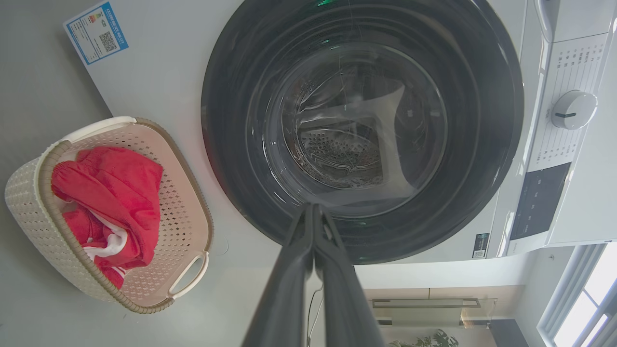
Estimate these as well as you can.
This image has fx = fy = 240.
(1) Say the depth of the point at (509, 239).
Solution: 401 millimetres
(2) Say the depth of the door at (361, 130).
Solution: 408 millimetres
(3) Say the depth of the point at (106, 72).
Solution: 365 millimetres
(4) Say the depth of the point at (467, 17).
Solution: 260 millimetres
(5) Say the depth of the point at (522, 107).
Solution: 291 millimetres
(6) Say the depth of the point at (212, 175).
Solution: 434 millimetres
